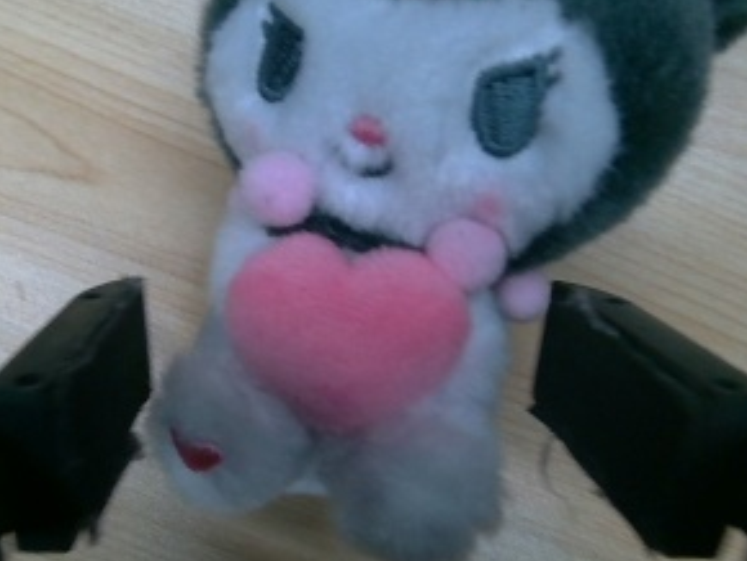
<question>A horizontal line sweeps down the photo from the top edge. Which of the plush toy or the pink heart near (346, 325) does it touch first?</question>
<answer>the plush toy</answer>
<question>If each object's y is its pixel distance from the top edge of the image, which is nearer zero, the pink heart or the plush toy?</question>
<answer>the plush toy</answer>
